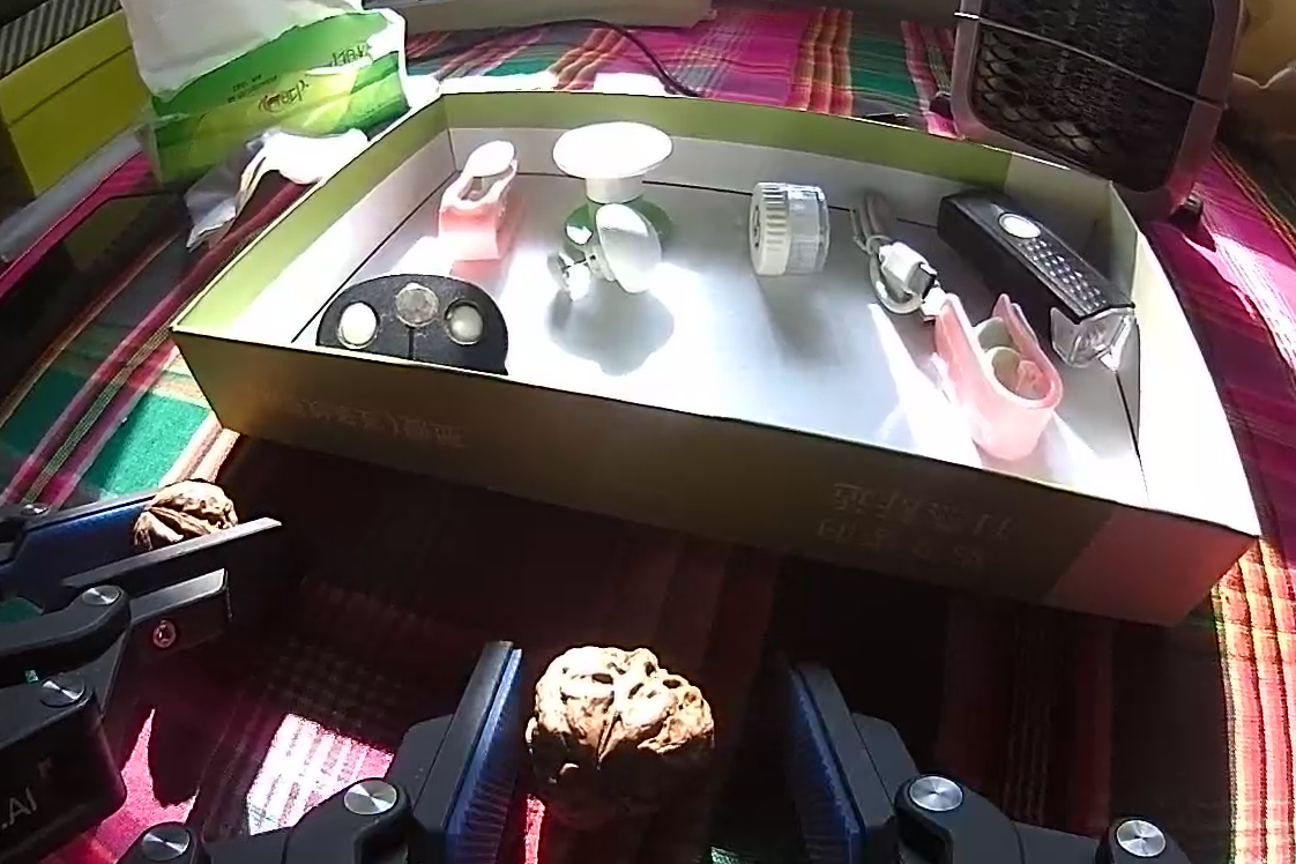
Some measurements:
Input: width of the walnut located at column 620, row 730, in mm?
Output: 27
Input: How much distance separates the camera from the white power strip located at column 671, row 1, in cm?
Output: 37.5
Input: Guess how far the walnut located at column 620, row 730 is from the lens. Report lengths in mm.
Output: 93
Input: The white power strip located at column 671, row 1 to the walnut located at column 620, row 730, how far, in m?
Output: 0.439
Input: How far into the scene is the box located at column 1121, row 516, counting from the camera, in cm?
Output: 10.5
